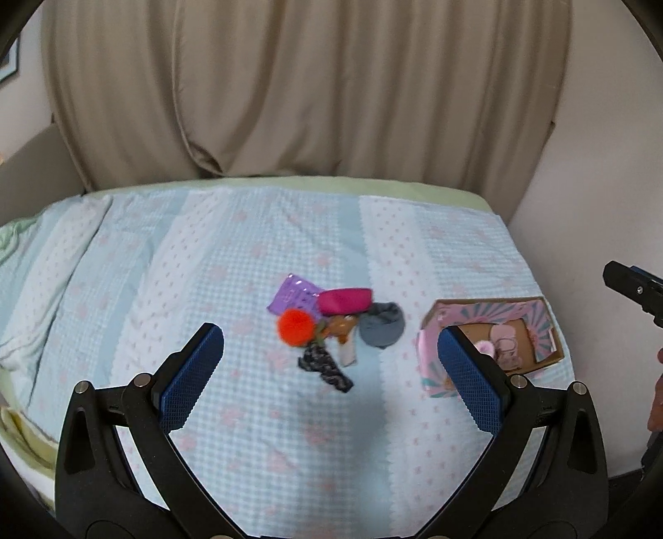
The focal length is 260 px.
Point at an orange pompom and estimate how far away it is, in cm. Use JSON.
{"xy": [295, 327], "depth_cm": 46.7}
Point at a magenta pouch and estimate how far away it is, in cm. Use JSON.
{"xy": [344, 300], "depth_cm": 49.1}
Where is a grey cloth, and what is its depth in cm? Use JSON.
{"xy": [381, 329], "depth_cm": 46.8}
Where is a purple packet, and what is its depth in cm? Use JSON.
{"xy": [292, 294], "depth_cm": 57.2}
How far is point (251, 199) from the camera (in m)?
0.797
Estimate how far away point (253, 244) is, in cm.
66.7
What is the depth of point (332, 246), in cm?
67.9
